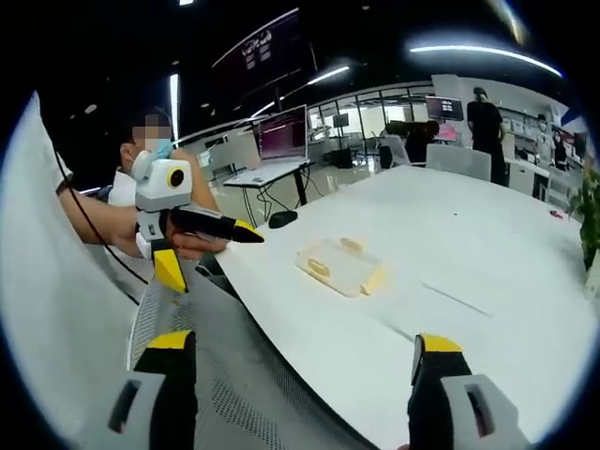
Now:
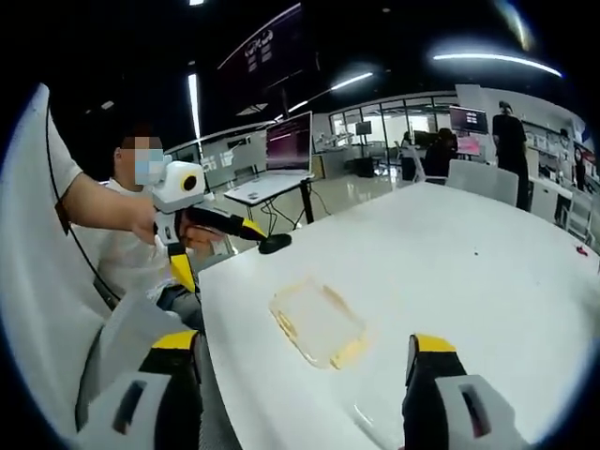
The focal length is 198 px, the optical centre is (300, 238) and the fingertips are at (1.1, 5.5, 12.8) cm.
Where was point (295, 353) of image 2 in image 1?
[328, 291]
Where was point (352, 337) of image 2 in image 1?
[373, 270]
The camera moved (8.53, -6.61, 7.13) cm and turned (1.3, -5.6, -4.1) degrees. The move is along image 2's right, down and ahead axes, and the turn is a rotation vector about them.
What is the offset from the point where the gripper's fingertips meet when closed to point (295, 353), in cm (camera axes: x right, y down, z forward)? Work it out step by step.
Same point in image 1: (328, 291)
Lens distortion: too large to triangulate
Depth ~ 26.2 cm
Right of the camera ~ -0.8 cm
Down from the camera ~ 17.3 cm
Offset = (right, down, depth) - fingertips = (-0.8, 17.3, 26.2) - (1.1, 5.5, 12.8) = (-1.9, 11.8, 13.4) cm
Would closing now pinch that exact spot? no
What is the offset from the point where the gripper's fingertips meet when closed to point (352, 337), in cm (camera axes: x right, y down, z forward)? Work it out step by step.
Same point in image 1: (373, 270)
Lens distortion: too large to triangulate
Depth ~ 26.8 cm
Right of the camera ~ 7.8 cm
Down from the camera ~ 15.1 cm
Offset = (right, down, depth) - fingertips = (7.8, 15.1, 26.8) - (1.1, 5.5, 12.8) = (6.7, 9.6, 14.0) cm
Would closing now pinch that exact spot? no
